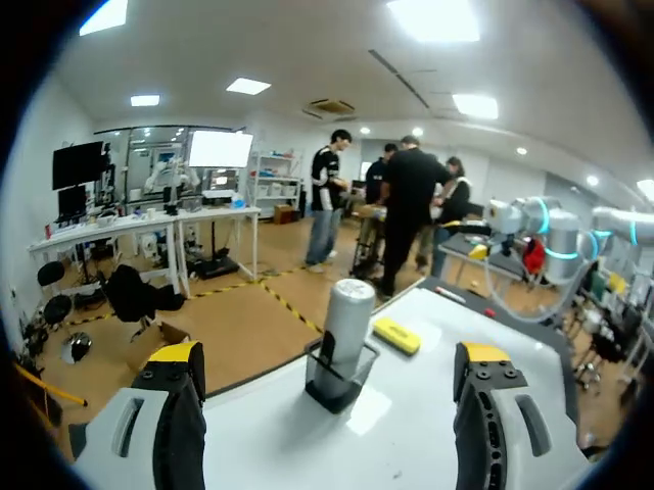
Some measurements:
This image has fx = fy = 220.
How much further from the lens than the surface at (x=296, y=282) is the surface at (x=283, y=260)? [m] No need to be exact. The gap is 0.5 m.
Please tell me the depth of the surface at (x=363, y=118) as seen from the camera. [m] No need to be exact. 4.0 m.
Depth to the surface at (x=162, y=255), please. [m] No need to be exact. 2.1 m, roughly.
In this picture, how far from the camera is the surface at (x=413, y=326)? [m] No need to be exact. Around 0.5 m.
